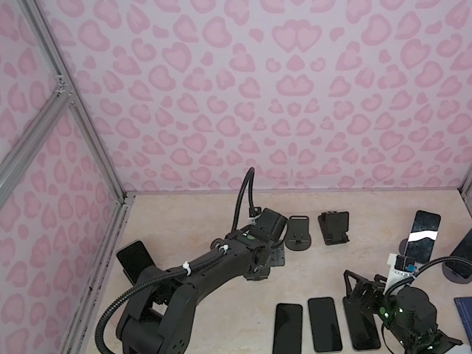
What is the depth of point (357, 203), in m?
1.206
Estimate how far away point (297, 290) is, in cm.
99.2
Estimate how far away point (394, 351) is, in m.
0.731
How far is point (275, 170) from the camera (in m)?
1.200
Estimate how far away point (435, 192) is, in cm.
124.0
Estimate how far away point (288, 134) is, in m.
1.099
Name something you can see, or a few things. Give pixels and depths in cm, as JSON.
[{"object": "black phone on folding stand", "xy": [361, 322], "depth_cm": 102.2}, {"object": "black phone", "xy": [325, 322], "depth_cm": 92.9}, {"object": "black phone", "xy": [423, 232], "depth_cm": 102.7}, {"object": "round stand", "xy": [452, 275], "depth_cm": 102.6}]
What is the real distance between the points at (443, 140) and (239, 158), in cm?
63.7
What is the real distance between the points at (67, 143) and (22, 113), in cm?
17.1
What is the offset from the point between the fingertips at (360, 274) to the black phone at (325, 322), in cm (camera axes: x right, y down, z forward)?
-7.5, 13.4, 6.6
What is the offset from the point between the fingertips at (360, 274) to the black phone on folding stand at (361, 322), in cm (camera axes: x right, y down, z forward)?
4.1, 15.9, 16.0
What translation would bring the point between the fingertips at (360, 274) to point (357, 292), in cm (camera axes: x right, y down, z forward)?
-3.0, 2.5, -9.7
